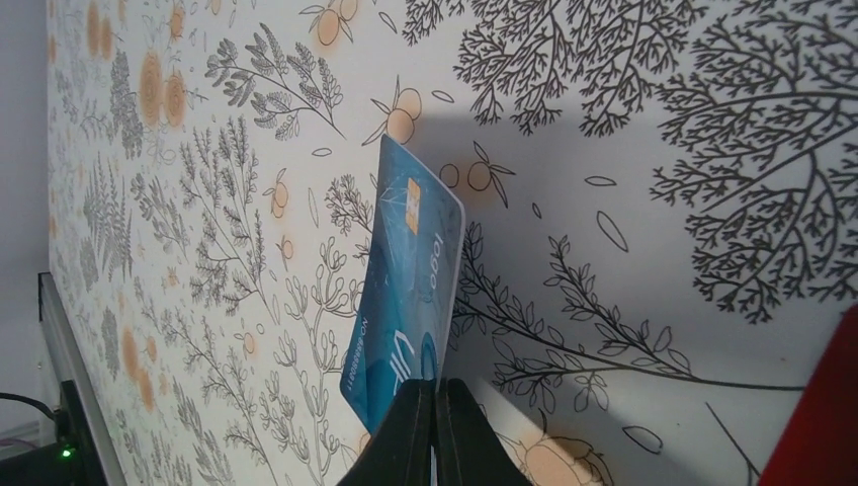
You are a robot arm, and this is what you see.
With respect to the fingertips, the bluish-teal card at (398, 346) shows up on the left side of the frame.
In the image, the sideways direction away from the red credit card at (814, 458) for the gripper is left.
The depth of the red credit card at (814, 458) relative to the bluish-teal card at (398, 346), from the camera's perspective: closer.
